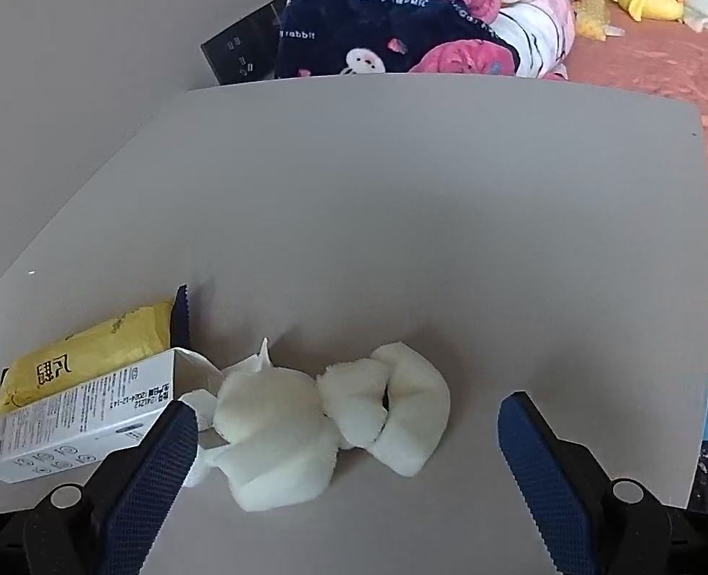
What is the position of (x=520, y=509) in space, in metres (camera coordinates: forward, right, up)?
(0.114, 0.050, -0.066)

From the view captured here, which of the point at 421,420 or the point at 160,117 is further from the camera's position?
the point at 160,117

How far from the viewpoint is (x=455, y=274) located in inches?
6.98

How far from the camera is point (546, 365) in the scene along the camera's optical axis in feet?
0.46

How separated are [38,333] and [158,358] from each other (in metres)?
0.16

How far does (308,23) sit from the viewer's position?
45.7 cm

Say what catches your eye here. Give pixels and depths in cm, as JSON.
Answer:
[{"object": "white foam scraps", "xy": [340, 426], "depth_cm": 12.9}, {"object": "yellow packet", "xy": [87, 357], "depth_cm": 17.5}, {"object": "white printed carton", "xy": [79, 422], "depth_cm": 15.0}, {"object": "pale table", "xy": [420, 205], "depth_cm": 20.9}]

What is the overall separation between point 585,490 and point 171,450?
92 mm

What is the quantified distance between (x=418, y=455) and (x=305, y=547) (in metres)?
0.05

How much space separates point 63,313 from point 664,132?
38.6 centimetres

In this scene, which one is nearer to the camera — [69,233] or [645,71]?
[69,233]

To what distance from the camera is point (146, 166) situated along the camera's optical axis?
0.35 m

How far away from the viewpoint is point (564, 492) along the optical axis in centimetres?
7.3

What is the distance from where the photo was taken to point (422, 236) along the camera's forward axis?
0.20 m

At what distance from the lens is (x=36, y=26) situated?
283mm

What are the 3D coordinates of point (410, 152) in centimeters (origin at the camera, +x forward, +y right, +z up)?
(23.9, 3.1, 7.5)

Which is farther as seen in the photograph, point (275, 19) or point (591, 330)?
point (275, 19)

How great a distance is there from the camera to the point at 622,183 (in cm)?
18.1
